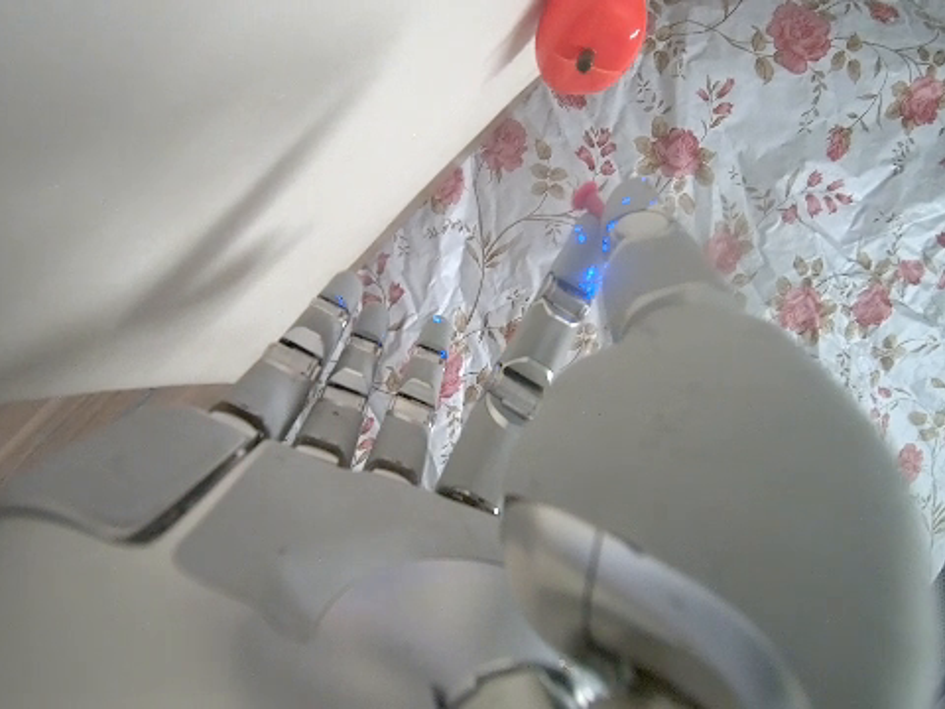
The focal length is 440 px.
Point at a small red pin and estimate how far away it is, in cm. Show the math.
Pixel: (589, 36)
Endpoints: (536, 47), (638, 47)
Size in the image = 638 - 536 = 102 px
Real size ≈ 5.3 cm
Distance = focal length · real size / size in the image = 440 · 5.3 / 102 = 22.9 cm
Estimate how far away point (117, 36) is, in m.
0.071
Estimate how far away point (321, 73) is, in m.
0.127
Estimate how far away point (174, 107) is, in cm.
9.2
